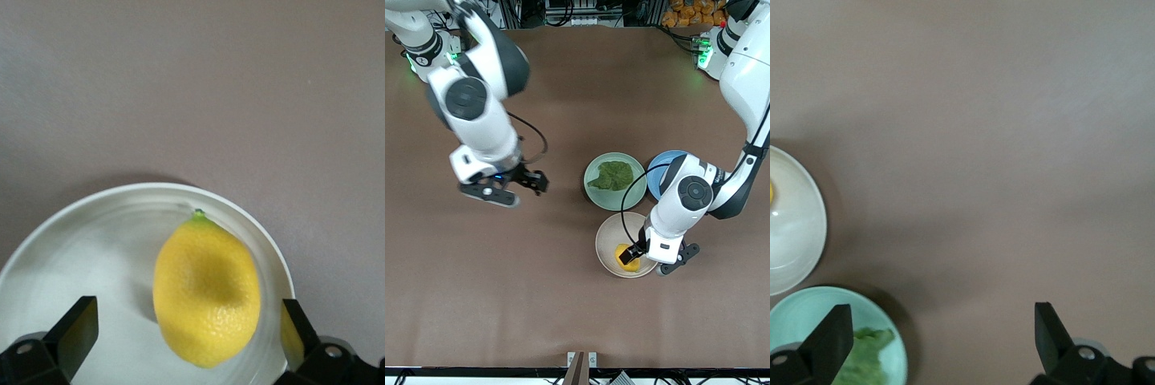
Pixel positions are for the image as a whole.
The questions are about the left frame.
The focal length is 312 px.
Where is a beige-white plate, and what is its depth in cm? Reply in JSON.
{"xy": [71, 241], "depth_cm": 19.3}
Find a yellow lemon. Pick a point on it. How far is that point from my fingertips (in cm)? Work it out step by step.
Where the fingertips would meet: at (189, 313), depth: about 16.4 cm
Yellow lemon: at (207, 293), depth: about 16.1 cm
Forward = object depth - fingertip depth = 16.1 - 16.4 = -0.3 cm
Right of the fingertips: about 0.9 cm
Down from the fingertips: about -1.2 cm
Total distance = sqrt(forward^2 + right^2 + down^2) = sqrt((-0.3)^2 + 0.9^2 + (-1.2)^2) = 1.5 cm
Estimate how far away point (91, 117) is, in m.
0.201
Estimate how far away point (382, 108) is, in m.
0.253
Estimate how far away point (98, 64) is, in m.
0.199
